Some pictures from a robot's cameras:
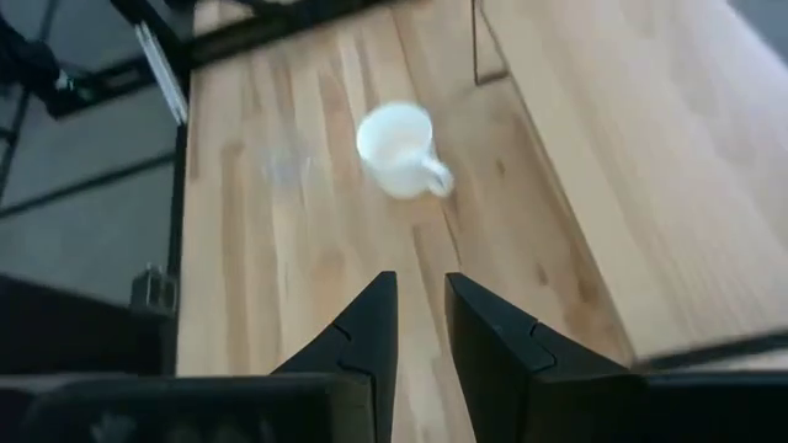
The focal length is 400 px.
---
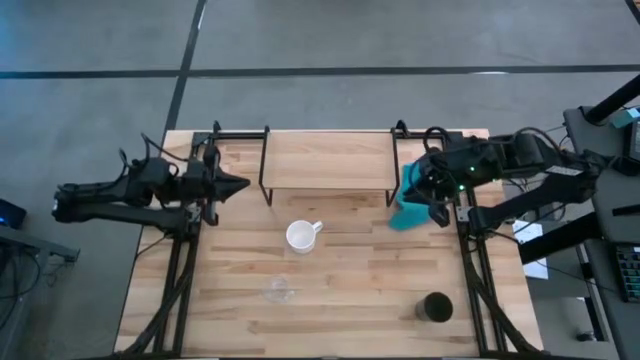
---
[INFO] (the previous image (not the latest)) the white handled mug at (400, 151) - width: 7.7 centimeters.
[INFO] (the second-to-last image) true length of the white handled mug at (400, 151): 11.6 centimeters.
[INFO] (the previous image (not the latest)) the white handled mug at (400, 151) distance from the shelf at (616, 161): 21.8 centimeters.
